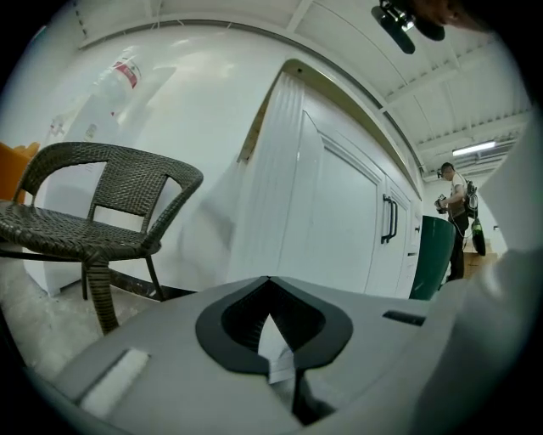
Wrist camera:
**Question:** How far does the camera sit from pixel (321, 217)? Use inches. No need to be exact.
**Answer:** 7

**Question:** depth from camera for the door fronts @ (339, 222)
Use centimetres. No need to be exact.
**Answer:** 20

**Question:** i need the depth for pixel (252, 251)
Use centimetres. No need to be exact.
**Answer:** 14

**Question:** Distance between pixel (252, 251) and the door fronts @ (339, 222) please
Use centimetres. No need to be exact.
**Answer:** 15

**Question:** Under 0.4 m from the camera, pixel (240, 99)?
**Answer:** no

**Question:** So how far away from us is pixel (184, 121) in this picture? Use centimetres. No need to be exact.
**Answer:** 55

